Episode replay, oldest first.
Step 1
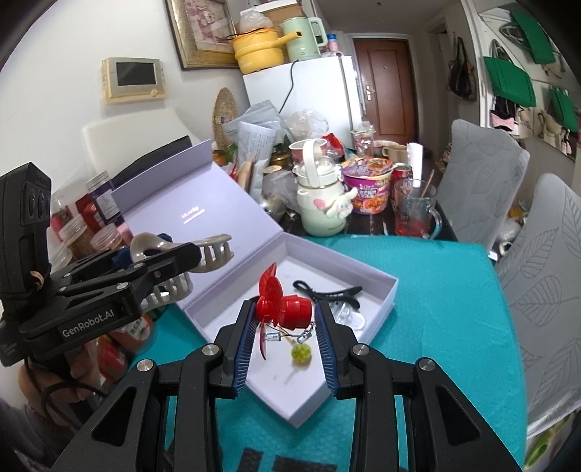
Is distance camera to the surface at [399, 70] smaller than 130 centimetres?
no

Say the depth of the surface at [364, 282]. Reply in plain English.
31.7 centimetres from the camera.

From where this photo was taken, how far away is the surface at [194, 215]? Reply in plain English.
It's about 37.0 centimetres away.

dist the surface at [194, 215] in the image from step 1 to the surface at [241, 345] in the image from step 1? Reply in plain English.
About 33.6 centimetres apart.

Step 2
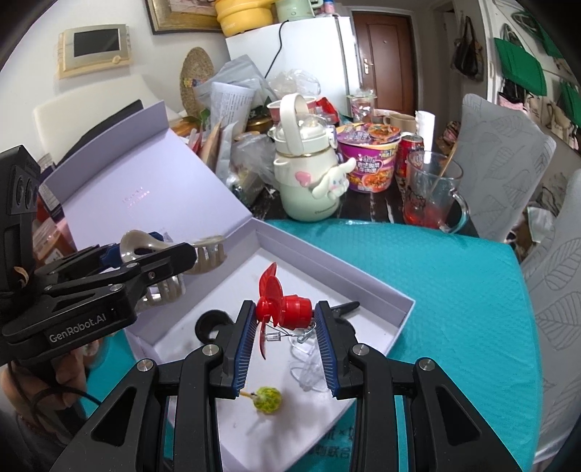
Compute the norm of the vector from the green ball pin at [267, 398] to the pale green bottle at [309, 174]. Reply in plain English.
That's roughly 26.4 centimetres.

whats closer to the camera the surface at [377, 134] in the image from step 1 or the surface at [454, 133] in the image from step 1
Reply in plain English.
I'd say the surface at [454, 133] in the image from step 1.

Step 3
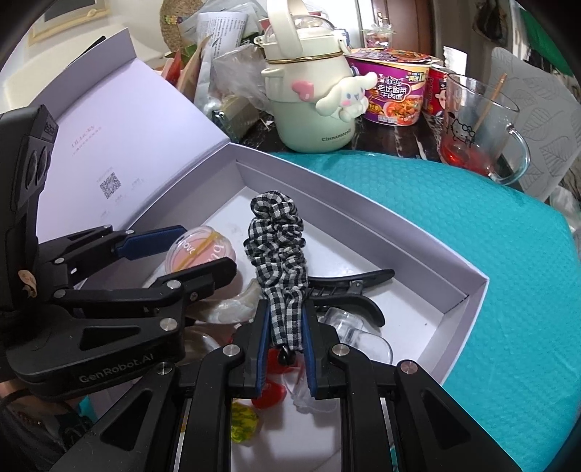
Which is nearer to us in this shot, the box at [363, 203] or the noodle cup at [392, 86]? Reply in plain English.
It looks like the box is nearer.

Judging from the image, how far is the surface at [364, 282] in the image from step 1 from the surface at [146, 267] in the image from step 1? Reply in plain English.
~28.7 centimetres

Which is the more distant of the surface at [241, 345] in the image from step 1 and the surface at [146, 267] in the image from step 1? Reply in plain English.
Looks like the surface at [146, 267] in the image from step 1.

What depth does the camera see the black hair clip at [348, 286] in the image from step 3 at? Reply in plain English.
Depth: 12.7 centimetres.

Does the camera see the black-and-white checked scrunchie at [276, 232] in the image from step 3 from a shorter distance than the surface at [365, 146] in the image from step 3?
yes

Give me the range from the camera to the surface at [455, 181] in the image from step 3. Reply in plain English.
The surface at [455, 181] in the image from step 3 sits about 16.2 centimetres away.

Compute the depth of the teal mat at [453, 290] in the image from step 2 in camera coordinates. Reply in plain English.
Roughly 21.0 centimetres.

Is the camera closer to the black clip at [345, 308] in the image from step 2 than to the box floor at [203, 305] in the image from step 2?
yes

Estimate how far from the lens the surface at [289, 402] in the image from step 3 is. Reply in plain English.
About 11.4 centimetres from the camera.

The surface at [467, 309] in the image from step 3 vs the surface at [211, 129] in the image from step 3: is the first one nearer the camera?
yes

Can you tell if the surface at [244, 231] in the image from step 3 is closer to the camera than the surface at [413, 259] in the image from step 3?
no

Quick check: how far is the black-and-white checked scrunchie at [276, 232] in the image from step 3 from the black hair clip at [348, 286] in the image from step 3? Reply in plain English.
It comes to 5.3 centimetres.

